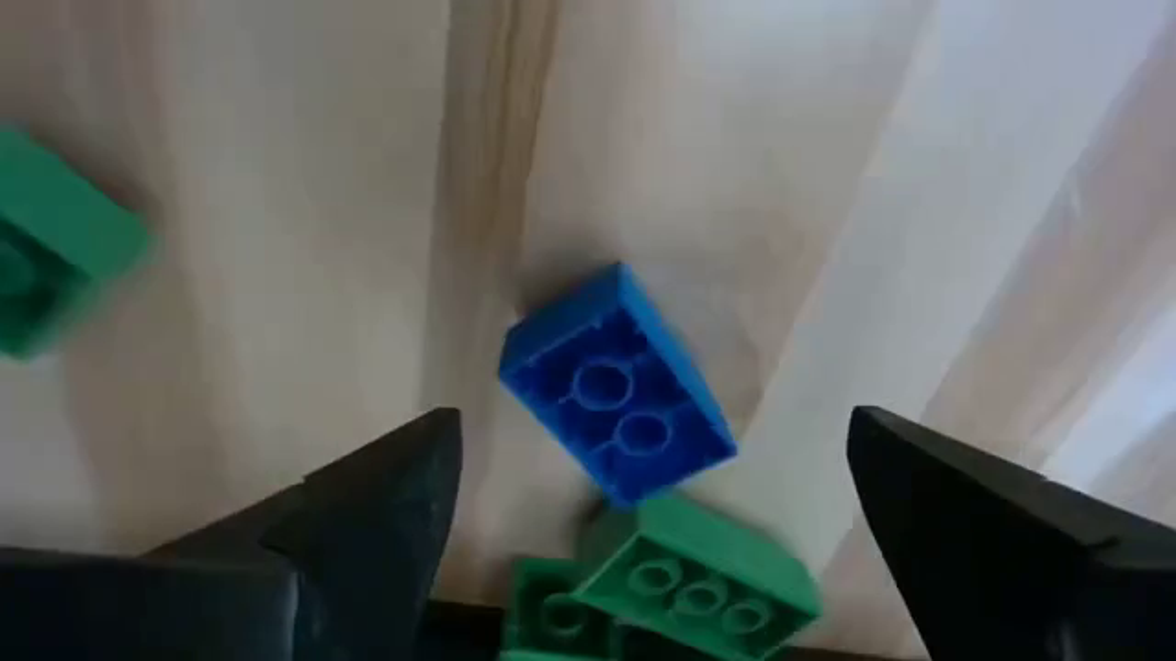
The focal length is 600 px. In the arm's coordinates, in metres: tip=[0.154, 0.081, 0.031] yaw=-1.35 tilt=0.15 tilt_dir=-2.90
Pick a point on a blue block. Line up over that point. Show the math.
Blue block: at (616, 382)
Going straight down, the gripper lands at: (645, 363)
Error right in the picture: about -0.006 m
Error up in the picture: about -0.006 m
Picture right, in the arm's axes = (cos(yaw), sin(yaw)) = (cos(-1.35), sin(-1.35)) = (0.219, -0.976)
Picture up, in the arm's axes = (-sin(yaw), cos(yaw)) = (0.976, 0.219)
Move = error right * picture right + error up * picture up = -0.006 * (0.219, -0.976) + (-0.006) * (0.976, 0.219) = (-0.007, 0.005) m
New position = tip + move = (0.154, 0.081) + (-0.007, 0.005) = (0.147, 0.086) m
Distance to move = sqrt((-0.007)^2 + 0.005^2) = 0.009 m
Lined up to begin with (within 0.02 m)? 0.009 < 0.02, so yes
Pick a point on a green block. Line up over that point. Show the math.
Green block: at (689, 584)
Going straight down, the gripper lands at: (645, 363)
Error right in the picture: about 0.016 m
Error up in the picture: about -0.077 m
Picture right, in the arm's axes = (cos(yaw), sin(yaw)) = (cos(-1.35), sin(-1.35)) = (0.219, -0.976)
Picture up, in the arm's axes = (-sin(yaw), cos(yaw)) = (0.976, 0.219)
Move = error right * picture right + error up * picture up = 0.016 * (0.219, -0.976) + (-0.077) * (0.976, 0.219) = (-0.072, -0.032) m
New position = tip + move = (0.154, 0.081) + (-0.072, -0.032) = (0.082, 0.049) m
Distance to move = sqrt((-0.072)^2 + (-0.032)^2) = 0.079 m
Lined up to begin with (within 0.02 m)? 0.079 >= 0.02, so no
